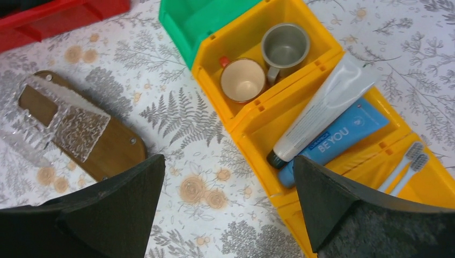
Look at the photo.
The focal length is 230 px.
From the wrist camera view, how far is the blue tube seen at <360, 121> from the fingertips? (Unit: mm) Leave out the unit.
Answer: 205
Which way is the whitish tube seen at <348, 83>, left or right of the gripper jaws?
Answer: right
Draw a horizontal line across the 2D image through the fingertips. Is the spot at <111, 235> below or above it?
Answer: below
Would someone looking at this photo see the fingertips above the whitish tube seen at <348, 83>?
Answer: no
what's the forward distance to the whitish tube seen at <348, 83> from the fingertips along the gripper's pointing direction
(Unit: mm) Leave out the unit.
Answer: 136
